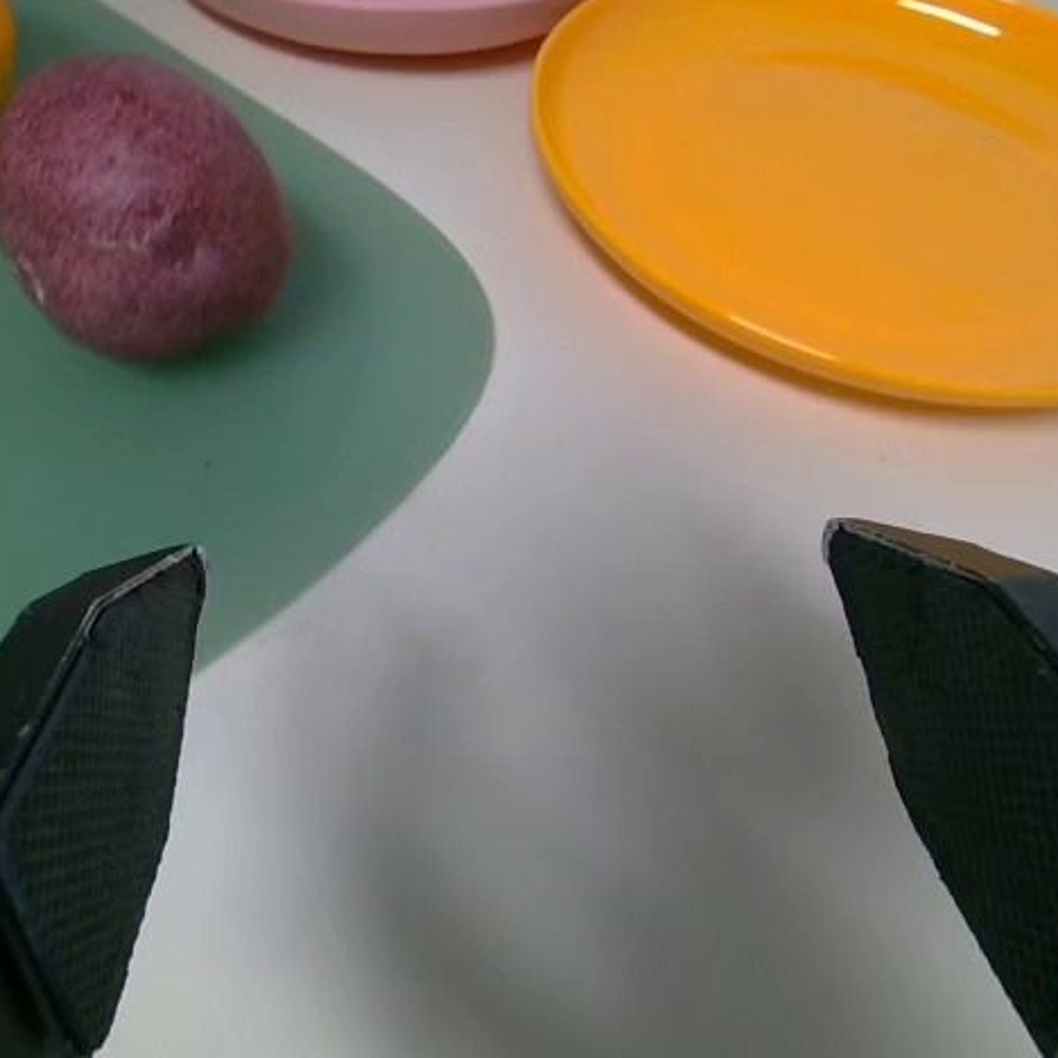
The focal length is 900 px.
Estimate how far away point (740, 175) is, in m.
0.260
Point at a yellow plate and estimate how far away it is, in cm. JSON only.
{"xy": [846, 186], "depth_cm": 26.0}
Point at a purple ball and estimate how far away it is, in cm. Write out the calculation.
Location: (136, 200)
Endpoints: (67, 57), (198, 347)
Size in pixels = √((198 - 67)² + (347 - 57)²) = 318 px
True size ≈ 6.1 cm
Distance from the camera = focal length · true size / size in pixels = 900 · 6.1 / 318 = 17.3 cm
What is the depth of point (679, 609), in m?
0.179
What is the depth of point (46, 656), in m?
0.068
